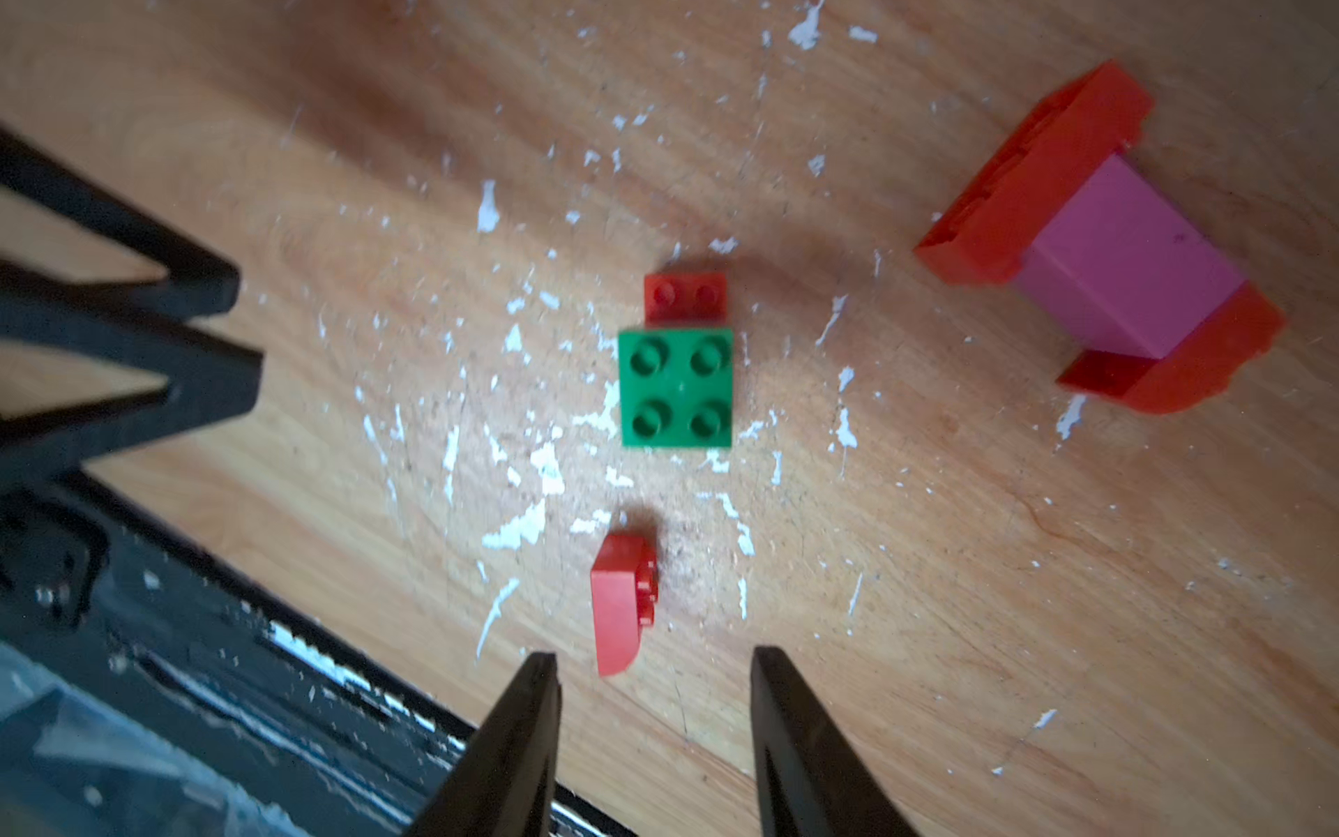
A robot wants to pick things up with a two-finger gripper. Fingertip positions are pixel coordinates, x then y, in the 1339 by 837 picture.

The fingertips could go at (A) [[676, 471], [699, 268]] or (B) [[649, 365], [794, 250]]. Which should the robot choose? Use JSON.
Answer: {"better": "A", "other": "finger_hits_object"}

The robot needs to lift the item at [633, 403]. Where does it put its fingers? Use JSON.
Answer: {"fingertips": [[601, 372], [763, 376]]}

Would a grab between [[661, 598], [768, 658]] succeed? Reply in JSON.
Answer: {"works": false, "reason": "finger_hits_object"}

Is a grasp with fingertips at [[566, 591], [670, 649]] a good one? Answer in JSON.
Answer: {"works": true}

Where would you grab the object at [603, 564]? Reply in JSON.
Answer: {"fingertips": [[583, 588], [680, 594]]}

